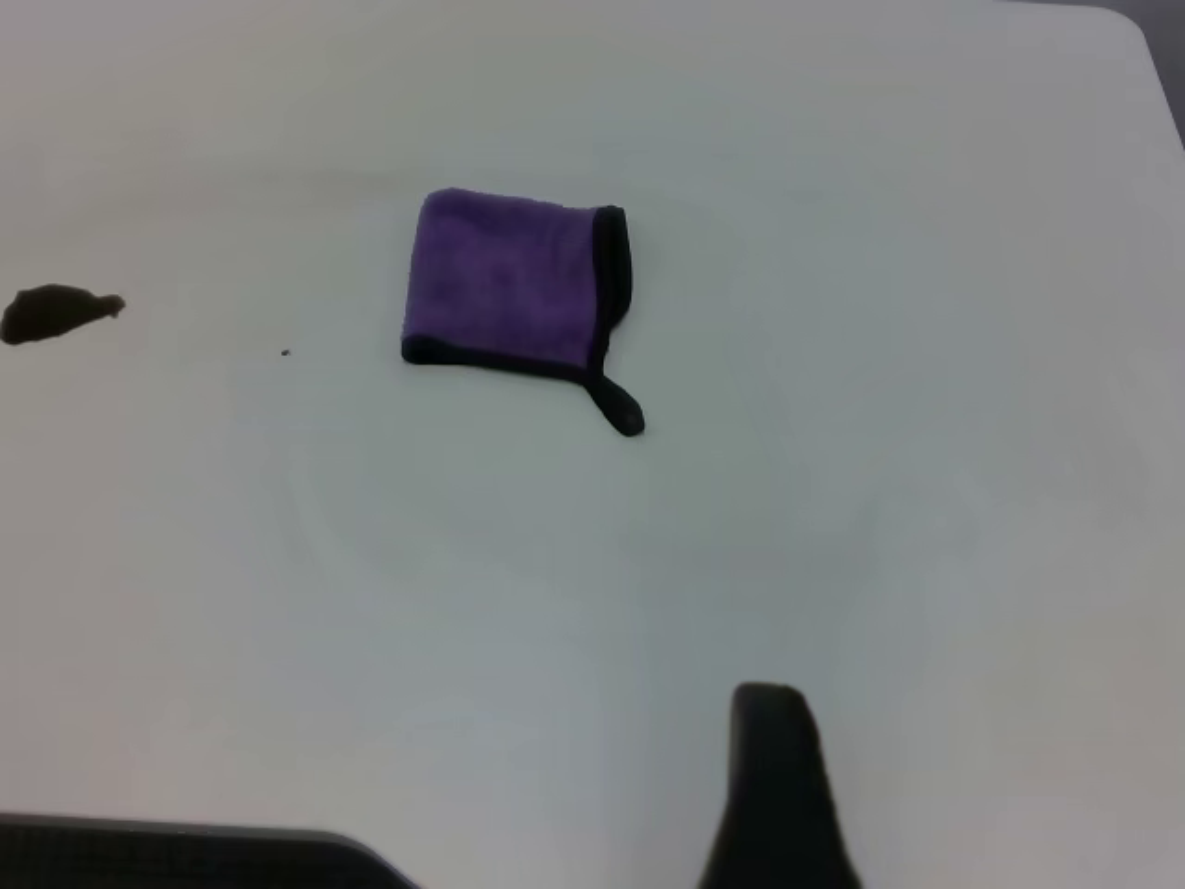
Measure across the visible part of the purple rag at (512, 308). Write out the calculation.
True span ≈ 11.4 cm
Endpoints: (409, 296), (618, 321)
Apparent span = √((618 − 409)² + (321 − 296)²) = 210 px
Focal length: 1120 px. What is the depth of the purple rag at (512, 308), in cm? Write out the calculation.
Distance = focal length × true span ÷ apparent span = 1120 × 11.4 ÷ 210 = 60.8 cm
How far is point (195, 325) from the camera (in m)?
0.610
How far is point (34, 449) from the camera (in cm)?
56.5
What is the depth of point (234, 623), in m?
0.514
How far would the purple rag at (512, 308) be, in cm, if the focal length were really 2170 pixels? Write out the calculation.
Distance = focal length × true span ÷ apparent span = 2170 × 11.4 ÷ 210 = 117.8 cm
